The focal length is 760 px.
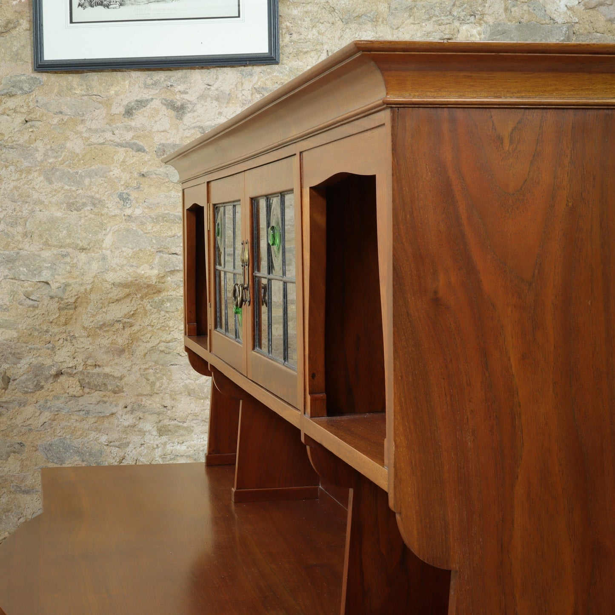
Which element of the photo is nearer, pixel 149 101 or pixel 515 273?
pixel 515 273

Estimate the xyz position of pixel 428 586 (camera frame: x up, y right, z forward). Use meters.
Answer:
(-0.48, 0.21, 1.29)

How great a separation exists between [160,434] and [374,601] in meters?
2.10

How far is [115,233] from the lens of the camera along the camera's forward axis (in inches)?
126

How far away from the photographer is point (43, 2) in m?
3.11

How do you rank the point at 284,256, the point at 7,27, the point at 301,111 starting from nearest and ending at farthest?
the point at 301,111 < the point at 284,256 < the point at 7,27

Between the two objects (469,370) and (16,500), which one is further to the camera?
(16,500)

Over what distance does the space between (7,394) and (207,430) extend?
2.79ft

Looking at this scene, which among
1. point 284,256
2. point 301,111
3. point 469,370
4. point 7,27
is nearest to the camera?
point 469,370

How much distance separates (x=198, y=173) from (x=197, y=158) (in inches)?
2.2

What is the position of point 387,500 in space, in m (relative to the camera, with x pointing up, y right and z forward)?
(-0.33, 0.14, 1.30)

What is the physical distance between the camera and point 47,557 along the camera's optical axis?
1.75 meters

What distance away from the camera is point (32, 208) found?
10.4 feet

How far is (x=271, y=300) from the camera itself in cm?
141

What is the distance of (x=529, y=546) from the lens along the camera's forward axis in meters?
0.90

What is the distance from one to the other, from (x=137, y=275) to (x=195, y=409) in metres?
0.62

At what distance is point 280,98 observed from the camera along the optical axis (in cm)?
113

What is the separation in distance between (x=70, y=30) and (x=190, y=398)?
160cm

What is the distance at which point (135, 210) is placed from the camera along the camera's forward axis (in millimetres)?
3197

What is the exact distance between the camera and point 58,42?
3119mm

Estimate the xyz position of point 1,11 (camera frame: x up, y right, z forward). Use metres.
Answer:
(1.22, -1.26, 3.12)

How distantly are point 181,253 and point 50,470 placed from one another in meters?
1.11

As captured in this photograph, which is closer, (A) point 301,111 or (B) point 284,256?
(A) point 301,111
